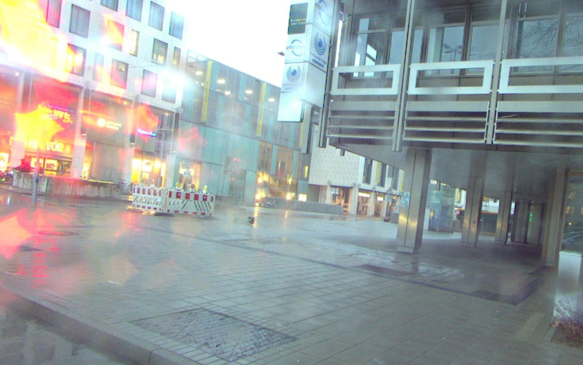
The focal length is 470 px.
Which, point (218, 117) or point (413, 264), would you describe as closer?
point (413, 264)

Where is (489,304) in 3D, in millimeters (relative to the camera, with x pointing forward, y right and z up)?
(7446, 3364, -1985)

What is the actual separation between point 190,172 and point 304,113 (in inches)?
310

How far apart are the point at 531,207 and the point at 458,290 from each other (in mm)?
27798

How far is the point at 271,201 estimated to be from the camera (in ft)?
204

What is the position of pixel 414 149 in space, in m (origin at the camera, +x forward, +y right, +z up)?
(13.98, 3.77, 0.97)

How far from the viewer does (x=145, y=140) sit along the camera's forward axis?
187 ft

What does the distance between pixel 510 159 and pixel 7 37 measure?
42.4 ft

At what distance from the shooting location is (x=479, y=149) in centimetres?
1235

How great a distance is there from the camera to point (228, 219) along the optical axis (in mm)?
22970

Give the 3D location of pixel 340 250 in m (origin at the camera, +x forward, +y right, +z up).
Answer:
(13.06, 1.39, -1.87)

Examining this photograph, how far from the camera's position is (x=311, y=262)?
10.3 meters

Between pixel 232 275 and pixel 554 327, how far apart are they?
16.6ft

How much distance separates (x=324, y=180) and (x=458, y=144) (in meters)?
65.8

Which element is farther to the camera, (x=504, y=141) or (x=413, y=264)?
(x=413, y=264)

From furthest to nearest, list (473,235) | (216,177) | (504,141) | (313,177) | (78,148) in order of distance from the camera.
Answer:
1. (313,177)
2. (78,148)
3. (216,177)
4. (473,235)
5. (504,141)

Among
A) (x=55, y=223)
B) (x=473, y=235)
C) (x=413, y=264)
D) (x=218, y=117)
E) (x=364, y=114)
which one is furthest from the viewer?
(x=218, y=117)

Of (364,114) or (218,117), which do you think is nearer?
(364,114)

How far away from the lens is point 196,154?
22531 millimetres

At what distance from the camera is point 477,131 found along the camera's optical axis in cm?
1136

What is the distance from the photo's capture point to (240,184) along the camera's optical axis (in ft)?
85.3

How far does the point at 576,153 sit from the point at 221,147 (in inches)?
559

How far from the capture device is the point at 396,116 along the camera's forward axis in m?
12.7
